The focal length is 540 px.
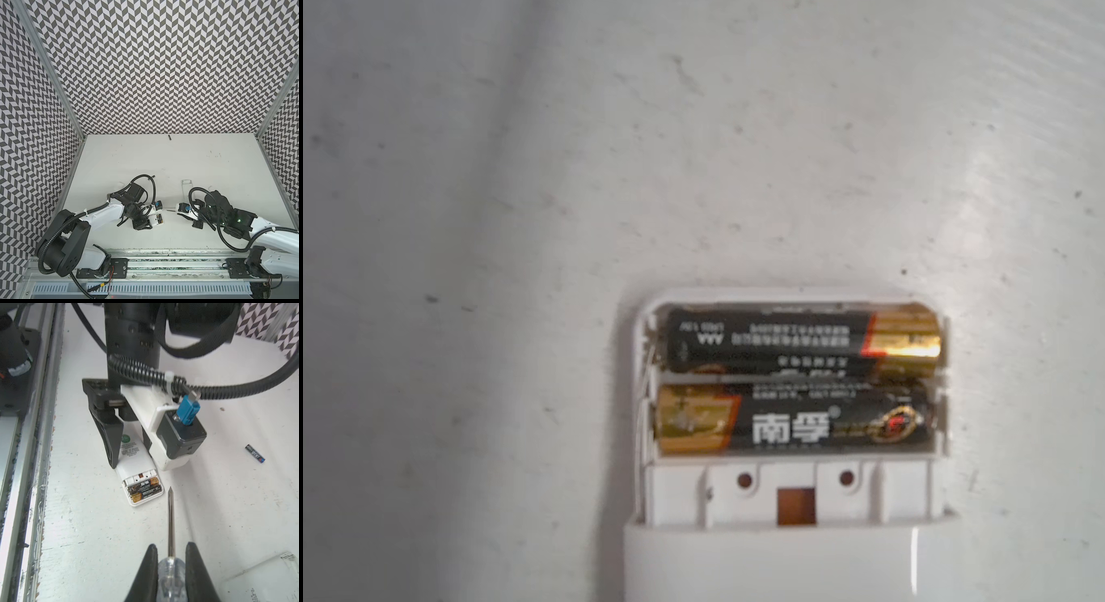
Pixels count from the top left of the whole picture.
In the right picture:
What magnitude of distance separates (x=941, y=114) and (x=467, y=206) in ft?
0.291

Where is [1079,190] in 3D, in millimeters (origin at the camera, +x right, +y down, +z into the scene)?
(75, -21, 103)

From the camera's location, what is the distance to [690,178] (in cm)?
10.4

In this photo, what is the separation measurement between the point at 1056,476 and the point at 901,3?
3.59 inches

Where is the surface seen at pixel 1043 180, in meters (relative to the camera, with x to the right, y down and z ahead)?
(0.068, -0.022, 0.103)

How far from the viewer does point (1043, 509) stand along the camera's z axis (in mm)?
96

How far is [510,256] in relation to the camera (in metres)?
0.103

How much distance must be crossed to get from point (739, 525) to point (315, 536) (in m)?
0.073

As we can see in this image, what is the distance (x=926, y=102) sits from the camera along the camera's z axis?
105 mm

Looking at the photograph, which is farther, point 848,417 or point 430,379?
point 430,379

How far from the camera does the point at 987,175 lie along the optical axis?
0.103 metres

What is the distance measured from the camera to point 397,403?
100 millimetres

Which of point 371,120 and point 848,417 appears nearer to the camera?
point 848,417

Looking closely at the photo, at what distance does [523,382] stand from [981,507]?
8.8 cm

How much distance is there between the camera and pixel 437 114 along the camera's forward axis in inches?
4.17

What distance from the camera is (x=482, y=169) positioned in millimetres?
105

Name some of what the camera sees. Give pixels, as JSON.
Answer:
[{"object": "white remote", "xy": [784, 597]}]
